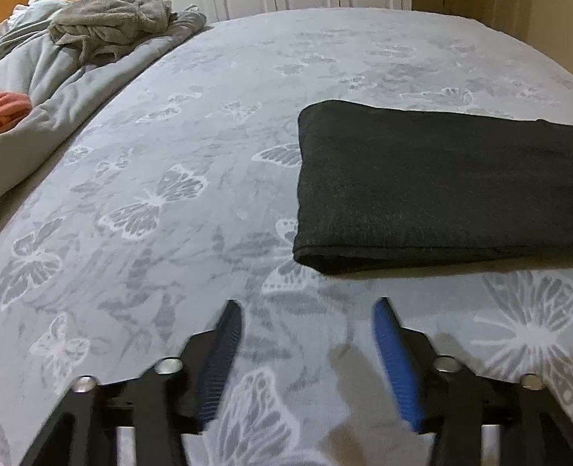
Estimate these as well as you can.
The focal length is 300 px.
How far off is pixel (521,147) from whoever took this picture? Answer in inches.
8.5
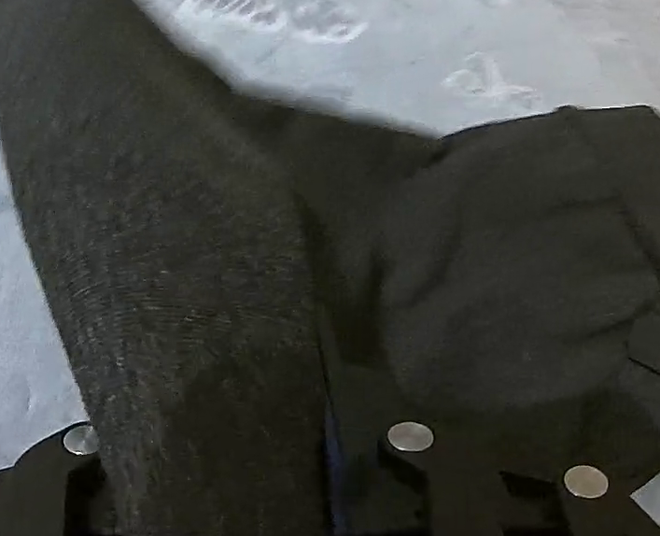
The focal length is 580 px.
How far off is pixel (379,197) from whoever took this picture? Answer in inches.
9.0
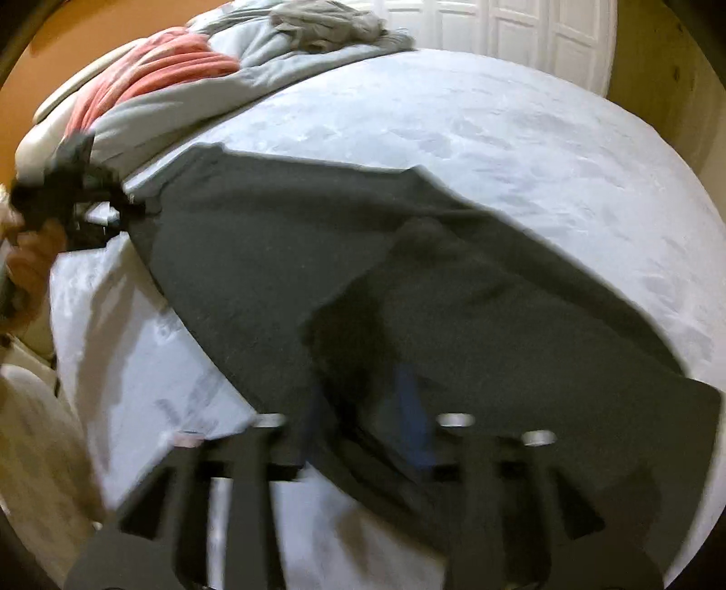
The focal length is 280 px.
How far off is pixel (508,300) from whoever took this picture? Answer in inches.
5.5
